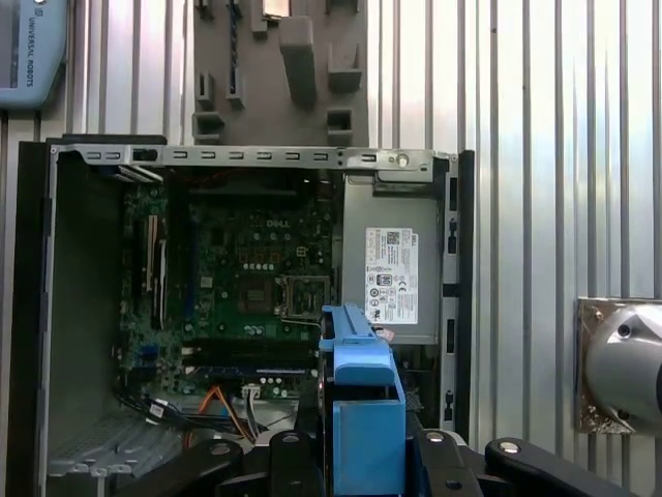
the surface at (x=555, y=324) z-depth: 19.4 inches
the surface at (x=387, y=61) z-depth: 19.8 inches
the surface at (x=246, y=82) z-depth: 19.3 inches
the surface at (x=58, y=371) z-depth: 13.4 inches
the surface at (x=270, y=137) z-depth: 19.2 inches
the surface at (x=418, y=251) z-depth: 13.1 inches
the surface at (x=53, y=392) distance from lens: 13.0 inches
